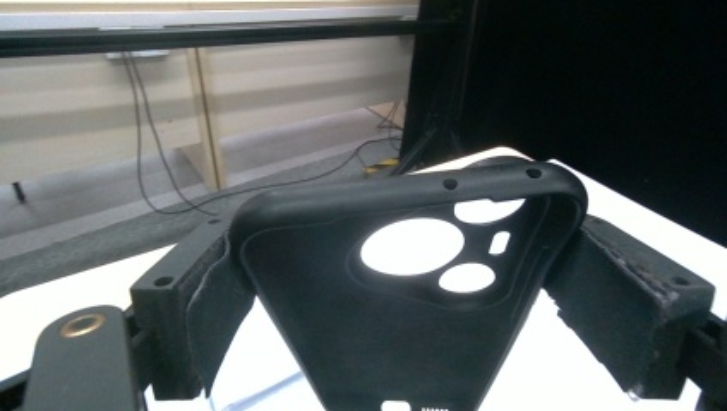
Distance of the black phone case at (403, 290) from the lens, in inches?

3.7 inches

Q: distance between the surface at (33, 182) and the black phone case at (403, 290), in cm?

207.9 centimetres

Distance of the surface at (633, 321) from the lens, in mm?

69 millimetres

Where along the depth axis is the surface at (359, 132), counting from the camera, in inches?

87.4 inches

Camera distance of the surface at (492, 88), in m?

1.484 metres

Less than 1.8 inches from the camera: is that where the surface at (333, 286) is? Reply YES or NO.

NO

